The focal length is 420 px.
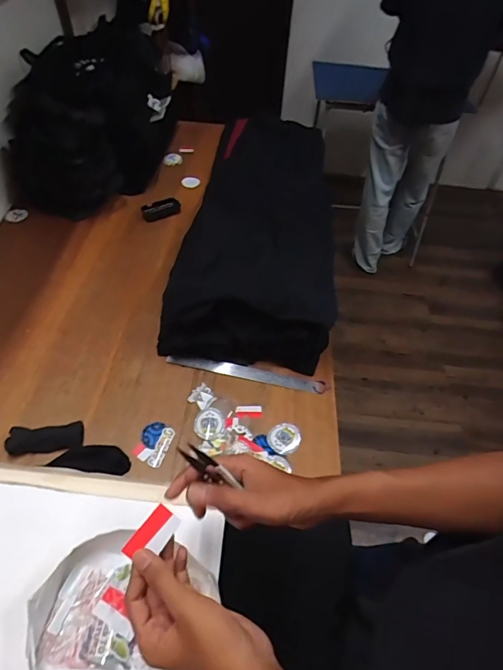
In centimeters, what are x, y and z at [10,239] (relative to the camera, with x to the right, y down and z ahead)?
(-66.2, -26.3, 115.9)

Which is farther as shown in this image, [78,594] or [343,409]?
[343,409]

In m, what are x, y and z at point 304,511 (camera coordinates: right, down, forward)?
(0.051, 0.173, 0.411)

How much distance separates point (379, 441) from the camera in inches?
66.13

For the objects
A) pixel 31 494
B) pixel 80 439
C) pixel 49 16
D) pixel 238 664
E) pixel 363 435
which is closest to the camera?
pixel 238 664

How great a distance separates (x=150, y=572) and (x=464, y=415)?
175.9 centimetres

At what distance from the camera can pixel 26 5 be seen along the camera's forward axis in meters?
1.202

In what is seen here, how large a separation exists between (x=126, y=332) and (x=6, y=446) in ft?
1.047

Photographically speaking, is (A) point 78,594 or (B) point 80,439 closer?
(A) point 78,594

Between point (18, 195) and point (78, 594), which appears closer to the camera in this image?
point (78, 594)

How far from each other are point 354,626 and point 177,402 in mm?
485

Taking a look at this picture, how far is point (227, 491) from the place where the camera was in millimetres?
408

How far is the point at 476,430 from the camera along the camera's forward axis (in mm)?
1762

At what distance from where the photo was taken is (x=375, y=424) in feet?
5.672

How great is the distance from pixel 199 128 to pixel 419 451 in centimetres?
148.0

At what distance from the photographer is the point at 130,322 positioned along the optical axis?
3.133 ft

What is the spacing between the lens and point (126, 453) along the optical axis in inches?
30.14

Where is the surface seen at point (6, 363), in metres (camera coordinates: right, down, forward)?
(-0.503, 0.059, 0.865)

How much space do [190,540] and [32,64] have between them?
1.369 m

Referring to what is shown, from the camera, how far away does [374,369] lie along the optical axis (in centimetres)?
192.5

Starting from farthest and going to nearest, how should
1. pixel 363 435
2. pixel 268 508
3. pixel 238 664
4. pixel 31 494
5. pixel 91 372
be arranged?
pixel 363 435
pixel 91 372
pixel 31 494
pixel 268 508
pixel 238 664

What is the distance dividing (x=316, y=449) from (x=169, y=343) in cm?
37.1

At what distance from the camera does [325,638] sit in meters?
0.631
